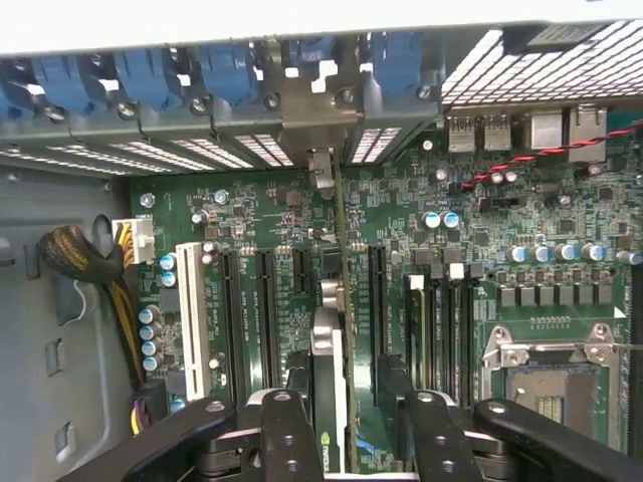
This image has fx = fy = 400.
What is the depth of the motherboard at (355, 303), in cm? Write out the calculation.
Real size ≈ 27.0 cm
Opposite edges: (140, 320), (630, 282)
Size in the image = √((630 − 140)² + (320 − 282)²) = 491 px
Depth = focal length × real size / size in the image = 400 × 27.0 / 491 = 22.0 cm
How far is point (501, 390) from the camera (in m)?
0.220
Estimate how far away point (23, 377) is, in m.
0.150
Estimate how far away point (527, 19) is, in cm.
6.5
